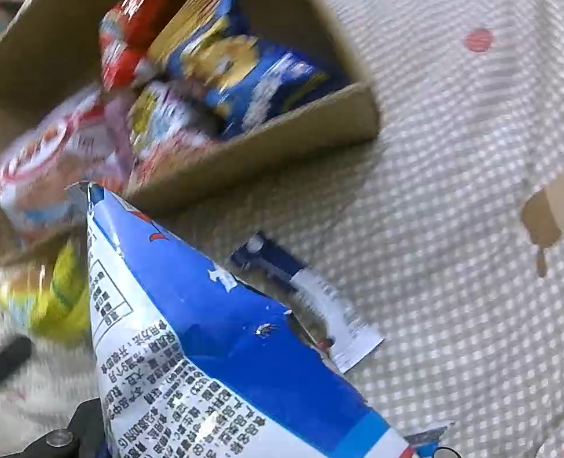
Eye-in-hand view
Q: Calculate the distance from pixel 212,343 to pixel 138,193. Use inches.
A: around 4.5 inches
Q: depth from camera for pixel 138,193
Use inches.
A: around 6.3 inches
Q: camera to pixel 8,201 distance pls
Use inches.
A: around 7.8 inches
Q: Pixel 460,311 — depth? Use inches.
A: around 6.1 inches
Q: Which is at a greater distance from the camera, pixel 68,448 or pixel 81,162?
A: pixel 81,162
